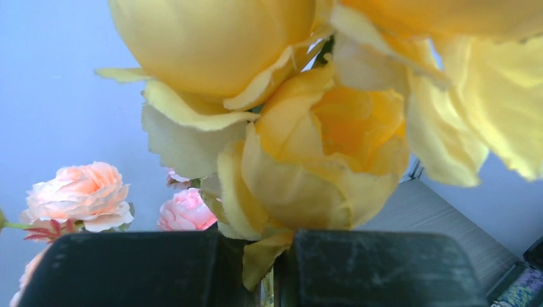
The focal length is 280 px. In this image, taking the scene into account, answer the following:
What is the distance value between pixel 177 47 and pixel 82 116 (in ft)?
1.451

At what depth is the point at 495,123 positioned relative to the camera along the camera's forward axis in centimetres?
6.5

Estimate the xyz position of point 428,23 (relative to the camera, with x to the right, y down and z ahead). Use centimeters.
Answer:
(3.3, -2.7, 5.7)

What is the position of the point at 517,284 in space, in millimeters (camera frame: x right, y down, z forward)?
(522, 278, 581)

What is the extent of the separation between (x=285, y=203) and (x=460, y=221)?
0.934 meters

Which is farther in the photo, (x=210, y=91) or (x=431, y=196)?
(x=431, y=196)

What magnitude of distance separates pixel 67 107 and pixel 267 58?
45.2 centimetres

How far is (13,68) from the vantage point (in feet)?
1.164

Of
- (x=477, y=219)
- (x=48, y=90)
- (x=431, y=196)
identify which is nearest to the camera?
(x=48, y=90)

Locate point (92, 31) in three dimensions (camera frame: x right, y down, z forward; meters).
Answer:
(-0.243, -0.167, 0.372)

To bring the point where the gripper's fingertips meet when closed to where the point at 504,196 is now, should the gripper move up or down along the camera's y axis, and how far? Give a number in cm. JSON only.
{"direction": "down", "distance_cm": 9.6}

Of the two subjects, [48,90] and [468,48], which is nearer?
[468,48]

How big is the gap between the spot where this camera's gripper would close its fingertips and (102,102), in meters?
0.387

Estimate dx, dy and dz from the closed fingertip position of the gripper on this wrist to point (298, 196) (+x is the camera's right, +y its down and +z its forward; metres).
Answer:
(0.010, -0.008, -0.080)

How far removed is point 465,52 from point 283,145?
4.6 cm

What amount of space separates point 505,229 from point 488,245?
66 mm

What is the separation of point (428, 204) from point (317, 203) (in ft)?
3.036

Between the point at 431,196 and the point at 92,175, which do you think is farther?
the point at 431,196

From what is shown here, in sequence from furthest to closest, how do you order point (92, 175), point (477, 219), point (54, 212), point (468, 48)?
point (477, 219) → point (92, 175) → point (54, 212) → point (468, 48)

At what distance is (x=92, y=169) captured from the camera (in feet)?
0.700

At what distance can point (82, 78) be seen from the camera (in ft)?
1.293

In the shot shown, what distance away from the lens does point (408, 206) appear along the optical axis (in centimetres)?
83.7

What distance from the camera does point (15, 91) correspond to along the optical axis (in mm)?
367

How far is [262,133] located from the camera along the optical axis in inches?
2.72

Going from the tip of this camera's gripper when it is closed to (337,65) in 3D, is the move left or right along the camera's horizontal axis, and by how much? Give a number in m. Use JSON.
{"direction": "right", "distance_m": 0.019}

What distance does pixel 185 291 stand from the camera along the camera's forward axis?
0.033m

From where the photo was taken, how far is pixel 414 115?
69 millimetres
